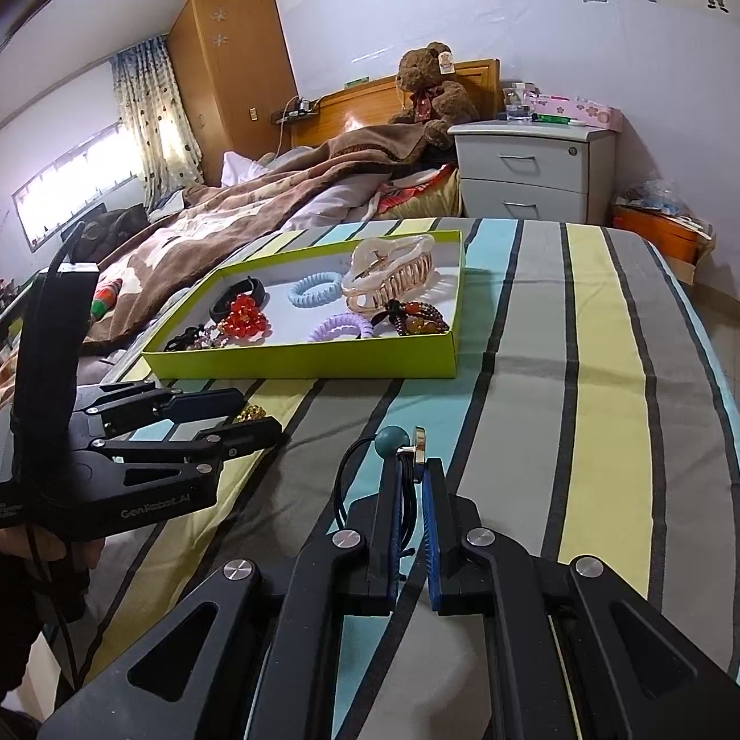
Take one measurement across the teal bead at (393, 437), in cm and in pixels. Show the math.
Actual size ≈ 1.3 cm
Endpoints: (376, 451), (404, 430)
Apparent size = √((404 - 376)² + (451 - 430)²) = 35 px
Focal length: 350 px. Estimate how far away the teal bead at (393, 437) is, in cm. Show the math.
Distance from the camera = focal length · actual size / apparent size = 350 · 1.3 / 35 = 13.0 cm
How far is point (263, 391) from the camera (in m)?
0.232
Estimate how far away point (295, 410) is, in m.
0.213
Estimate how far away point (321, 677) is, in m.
0.041
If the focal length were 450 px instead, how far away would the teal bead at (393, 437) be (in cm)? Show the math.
Distance from the camera = focal length · actual size / apparent size = 450 · 1.3 / 35 = 16.7 cm
